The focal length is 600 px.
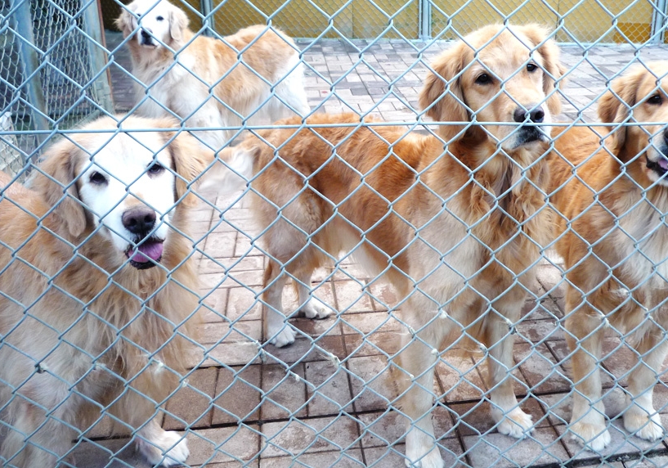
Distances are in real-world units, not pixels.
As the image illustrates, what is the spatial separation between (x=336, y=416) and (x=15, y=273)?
4.78 ft

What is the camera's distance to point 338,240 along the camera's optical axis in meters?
3.18

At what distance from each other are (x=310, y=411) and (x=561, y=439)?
1.13 m

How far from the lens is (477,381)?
2.92 metres

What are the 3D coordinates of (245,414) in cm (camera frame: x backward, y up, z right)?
(-279, -84, -41)

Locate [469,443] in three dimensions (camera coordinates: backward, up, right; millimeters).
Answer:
(-2569, -912, 593)

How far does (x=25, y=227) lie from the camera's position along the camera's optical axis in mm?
2210

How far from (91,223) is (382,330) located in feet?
5.77

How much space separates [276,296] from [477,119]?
1.61 m

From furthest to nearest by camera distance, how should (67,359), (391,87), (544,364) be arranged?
(544,364) > (67,359) > (391,87)

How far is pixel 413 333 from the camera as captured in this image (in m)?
2.31

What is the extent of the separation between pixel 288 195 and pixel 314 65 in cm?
706

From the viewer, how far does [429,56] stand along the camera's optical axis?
9.51 m

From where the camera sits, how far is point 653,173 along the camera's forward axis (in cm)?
226

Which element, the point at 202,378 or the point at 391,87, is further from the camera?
the point at 202,378

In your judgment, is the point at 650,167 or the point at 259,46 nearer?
the point at 650,167

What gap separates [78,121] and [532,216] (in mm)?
5392

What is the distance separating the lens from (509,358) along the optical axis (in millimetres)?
2608

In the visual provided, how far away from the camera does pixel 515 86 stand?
2.07 meters

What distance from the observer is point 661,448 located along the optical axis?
2.46m

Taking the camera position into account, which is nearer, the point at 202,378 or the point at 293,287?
the point at 202,378

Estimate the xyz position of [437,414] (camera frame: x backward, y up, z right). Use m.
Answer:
(-2.77, -0.85, 0.48)

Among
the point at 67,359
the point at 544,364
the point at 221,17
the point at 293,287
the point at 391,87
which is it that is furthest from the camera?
the point at 221,17
